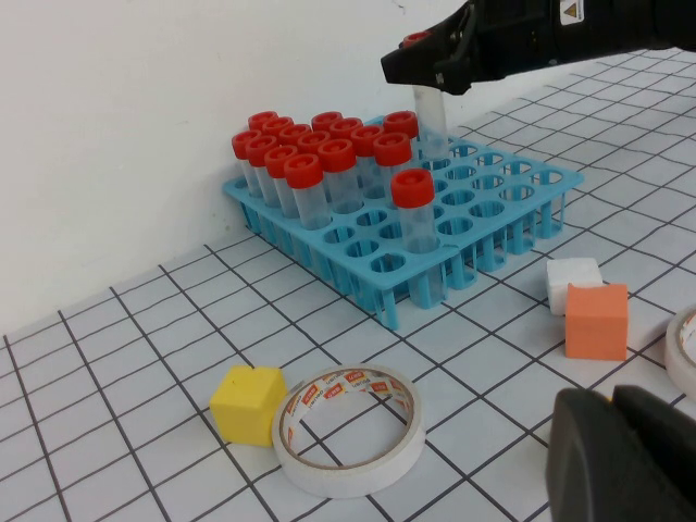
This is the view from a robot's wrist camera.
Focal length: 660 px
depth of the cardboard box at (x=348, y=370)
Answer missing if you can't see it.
missing
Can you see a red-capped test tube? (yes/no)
Yes.
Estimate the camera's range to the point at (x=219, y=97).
Around 60.5 cm.
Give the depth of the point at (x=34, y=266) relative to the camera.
Around 56.7 cm.
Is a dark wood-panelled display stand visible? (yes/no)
No.
